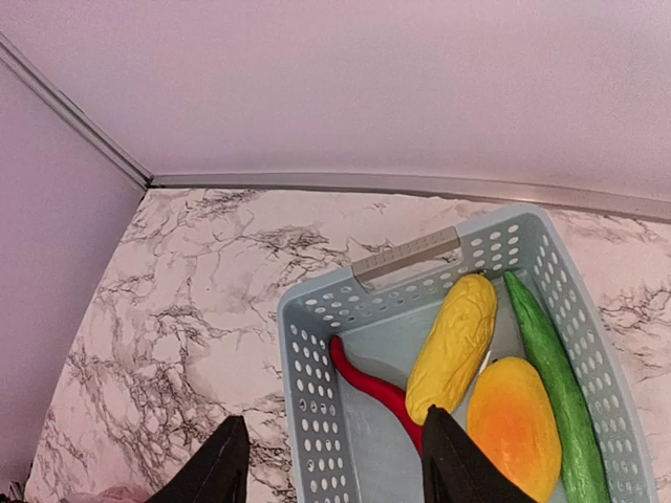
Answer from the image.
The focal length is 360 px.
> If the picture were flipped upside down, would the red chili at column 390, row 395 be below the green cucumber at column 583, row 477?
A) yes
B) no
A)
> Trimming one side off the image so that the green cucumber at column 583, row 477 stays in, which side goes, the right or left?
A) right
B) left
B)
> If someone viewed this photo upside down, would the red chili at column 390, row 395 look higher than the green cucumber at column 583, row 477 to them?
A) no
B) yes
A)
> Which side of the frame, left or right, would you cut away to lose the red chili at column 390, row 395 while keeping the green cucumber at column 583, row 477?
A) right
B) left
B)
